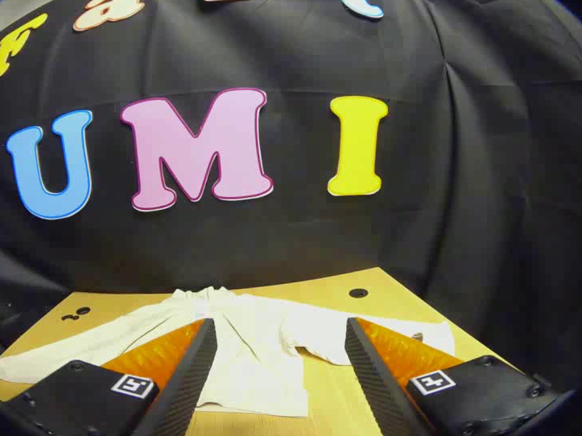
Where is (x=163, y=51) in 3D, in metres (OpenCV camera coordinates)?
(-0.312, -0.478, 0.464)

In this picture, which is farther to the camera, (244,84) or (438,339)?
(244,84)

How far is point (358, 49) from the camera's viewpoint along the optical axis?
584 millimetres

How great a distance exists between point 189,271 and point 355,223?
52.0 cm

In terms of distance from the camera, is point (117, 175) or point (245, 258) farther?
point (245, 258)

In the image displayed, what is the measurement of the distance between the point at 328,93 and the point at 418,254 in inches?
25.36

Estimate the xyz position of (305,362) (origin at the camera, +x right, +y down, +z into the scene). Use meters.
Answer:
(0.035, 0.326, 0.441)

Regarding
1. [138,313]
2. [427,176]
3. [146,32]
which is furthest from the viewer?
[427,176]

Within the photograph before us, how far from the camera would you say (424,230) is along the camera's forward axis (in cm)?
78.4

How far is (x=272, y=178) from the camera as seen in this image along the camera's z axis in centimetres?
64.5

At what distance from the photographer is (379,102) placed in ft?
2.110

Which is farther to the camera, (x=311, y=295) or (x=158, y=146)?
(x=311, y=295)

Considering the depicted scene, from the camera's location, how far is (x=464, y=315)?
0.693 meters

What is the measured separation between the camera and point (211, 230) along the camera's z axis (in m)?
0.664

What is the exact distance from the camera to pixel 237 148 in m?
0.587

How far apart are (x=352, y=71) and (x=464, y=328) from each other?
1021mm

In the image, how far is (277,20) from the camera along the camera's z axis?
1.652 feet

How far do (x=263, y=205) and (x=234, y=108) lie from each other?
29.1 centimetres

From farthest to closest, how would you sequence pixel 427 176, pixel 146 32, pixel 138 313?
1. pixel 427 176
2. pixel 138 313
3. pixel 146 32

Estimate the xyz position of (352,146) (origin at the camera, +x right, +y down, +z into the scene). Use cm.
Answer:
(17.1, -21.9, 66.3)

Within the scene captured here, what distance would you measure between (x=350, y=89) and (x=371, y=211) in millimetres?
408

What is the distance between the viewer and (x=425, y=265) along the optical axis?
2.629 ft

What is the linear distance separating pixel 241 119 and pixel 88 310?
80.6 cm
